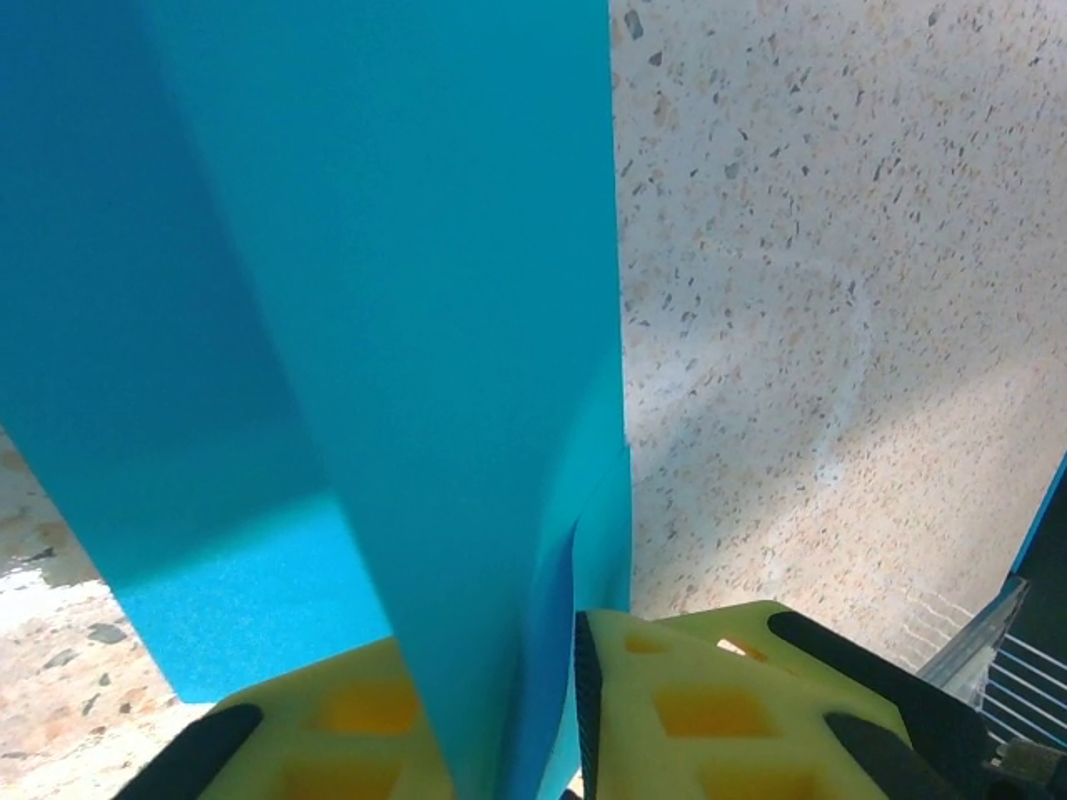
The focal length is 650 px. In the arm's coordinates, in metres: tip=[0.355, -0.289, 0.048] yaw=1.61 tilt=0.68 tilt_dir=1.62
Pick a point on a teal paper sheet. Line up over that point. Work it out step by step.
Teal paper sheet: at (405, 157)
Going straight down, the gripper lands at: (426, 526)
Gap right in the picture ~ 0.001 m
Gap up in the picture ~ 0.063 m
Picture right, in the arm's axes = (cos(yaw), sin(yaw)) = (cos(1.61), sin(1.61)) = (-0.039, 0.999)
Picture up, in the arm's axes = (-sin(yaw), cos(yaw)) = (-0.999, -0.039)
Move = gap right * picture right + gap up * picture up = 0.001 * (-0.039, 0.999) + 0.063 * (-0.999, -0.039) = (-0.063, -0.001) m
Target = tip + move = (0.355, -0.289) + (-0.063, -0.001) = (0.292, -0.290) m
Distance to move = sqrt((-0.063)**2 + (-0.001)**2) = 0.063 m
Lined up to begin with (within 0.02 m)? 0.063 >= 0.02, so no
